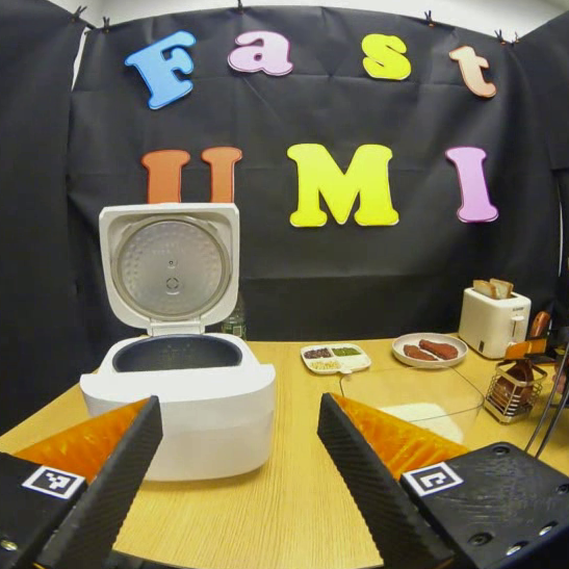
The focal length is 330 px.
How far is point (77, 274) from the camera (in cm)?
96.9
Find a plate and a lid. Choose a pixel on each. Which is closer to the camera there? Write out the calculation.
Plate: at (410, 338), depth ≈ 76.8 cm
Lid: at (170, 242), depth ≈ 51.1 cm
Comparison: 51.1 < 76.8
Answer: lid
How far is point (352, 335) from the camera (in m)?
0.952
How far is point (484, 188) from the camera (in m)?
0.842
